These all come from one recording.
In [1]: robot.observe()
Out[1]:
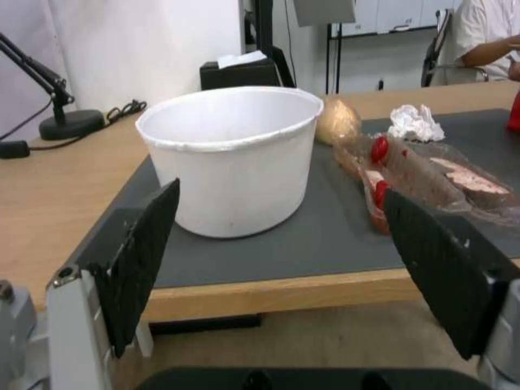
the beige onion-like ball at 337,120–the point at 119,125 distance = 56.6 cm
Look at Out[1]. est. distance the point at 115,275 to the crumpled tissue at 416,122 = 52.0 cm
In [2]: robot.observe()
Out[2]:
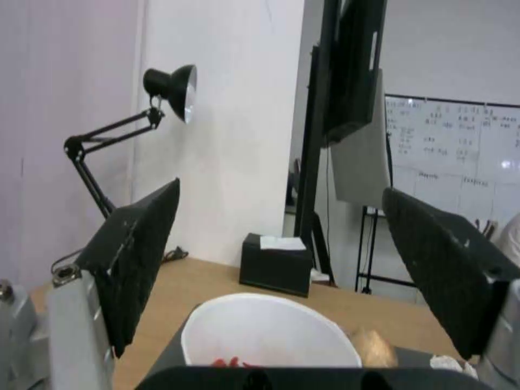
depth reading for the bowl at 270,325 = 44.3 cm
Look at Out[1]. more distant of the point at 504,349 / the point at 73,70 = the point at 73,70
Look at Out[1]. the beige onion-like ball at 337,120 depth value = 45.9 cm
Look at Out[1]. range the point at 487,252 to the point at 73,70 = 101.1 cm
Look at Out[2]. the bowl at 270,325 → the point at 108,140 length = 60.1 cm
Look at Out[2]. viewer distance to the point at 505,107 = 263.0 cm
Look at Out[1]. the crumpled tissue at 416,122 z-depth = 46.9 cm
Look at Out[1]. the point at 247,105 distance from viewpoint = 42.8 cm
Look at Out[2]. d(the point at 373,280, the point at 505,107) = 185.1 cm
